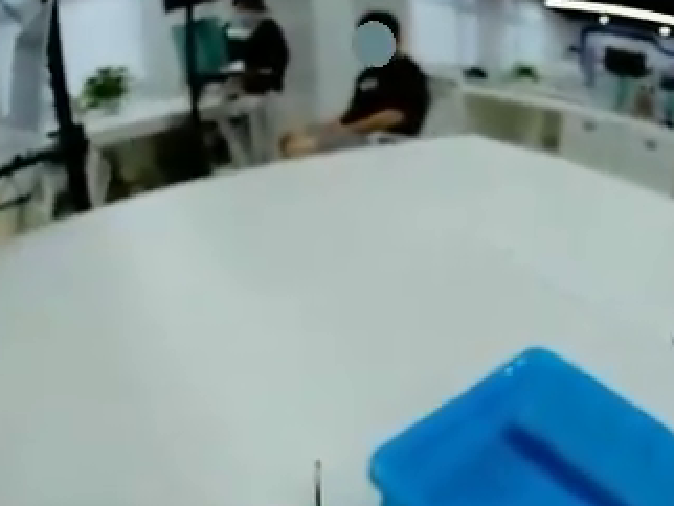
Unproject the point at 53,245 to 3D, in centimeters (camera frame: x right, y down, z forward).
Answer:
(-37.3, -1.9, 50.3)

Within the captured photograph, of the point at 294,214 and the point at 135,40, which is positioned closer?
the point at 294,214

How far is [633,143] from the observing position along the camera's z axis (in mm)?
1909

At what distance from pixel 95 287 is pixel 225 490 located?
28.3 centimetres

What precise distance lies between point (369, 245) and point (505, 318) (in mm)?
173

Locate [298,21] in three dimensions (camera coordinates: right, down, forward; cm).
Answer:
(-34.5, -230.2, 396.1)

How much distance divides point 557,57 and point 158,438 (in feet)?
19.672

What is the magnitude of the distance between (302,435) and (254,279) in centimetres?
19.4

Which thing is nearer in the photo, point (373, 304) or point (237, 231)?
point (373, 304)

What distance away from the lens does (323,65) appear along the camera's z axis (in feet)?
12.029

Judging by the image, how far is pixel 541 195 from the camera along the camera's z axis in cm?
64.2

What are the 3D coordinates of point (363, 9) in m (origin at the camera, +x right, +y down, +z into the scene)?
(0.235, -1.985, 3.210)

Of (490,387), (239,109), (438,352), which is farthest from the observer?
(239,109)

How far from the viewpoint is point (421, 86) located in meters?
1.800

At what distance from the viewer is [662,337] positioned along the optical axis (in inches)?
12.17

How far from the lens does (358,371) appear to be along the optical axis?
286 mm

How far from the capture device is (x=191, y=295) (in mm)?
376

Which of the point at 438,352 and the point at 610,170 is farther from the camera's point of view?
the point at 610,170

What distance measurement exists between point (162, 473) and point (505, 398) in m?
0.188

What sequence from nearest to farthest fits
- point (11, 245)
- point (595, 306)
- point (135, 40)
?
point (595, 306), point (11, 245), point (135, 40)

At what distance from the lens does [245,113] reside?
211.9cm

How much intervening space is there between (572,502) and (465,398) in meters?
0.088

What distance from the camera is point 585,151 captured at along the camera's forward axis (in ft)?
7.120
